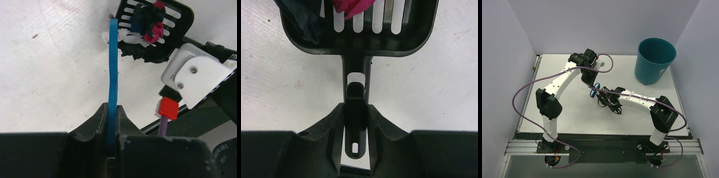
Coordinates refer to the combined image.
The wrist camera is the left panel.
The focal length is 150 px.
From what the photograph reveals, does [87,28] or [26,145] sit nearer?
[26,145]

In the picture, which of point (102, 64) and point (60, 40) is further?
point (102, 64)

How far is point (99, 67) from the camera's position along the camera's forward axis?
0.31 metres

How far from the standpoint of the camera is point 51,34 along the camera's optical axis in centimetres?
26.4

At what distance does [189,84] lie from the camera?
0.446 ft

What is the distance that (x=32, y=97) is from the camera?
32.5 cm

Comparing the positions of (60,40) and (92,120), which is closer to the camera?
(92,120)

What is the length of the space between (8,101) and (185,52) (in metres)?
0.36

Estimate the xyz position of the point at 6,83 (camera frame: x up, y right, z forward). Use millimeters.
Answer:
(15, -230, 299)

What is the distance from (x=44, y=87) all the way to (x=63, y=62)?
7.4 cm

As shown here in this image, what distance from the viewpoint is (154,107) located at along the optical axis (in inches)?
15.40

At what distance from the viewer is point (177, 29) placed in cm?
23.8

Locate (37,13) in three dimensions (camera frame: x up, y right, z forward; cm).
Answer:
(13.1, -13.5, 24.3)

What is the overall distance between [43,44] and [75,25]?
0.07 m

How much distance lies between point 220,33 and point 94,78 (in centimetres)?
28.8

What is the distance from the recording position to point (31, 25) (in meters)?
0.25

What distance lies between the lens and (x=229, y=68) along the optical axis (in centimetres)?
11.9
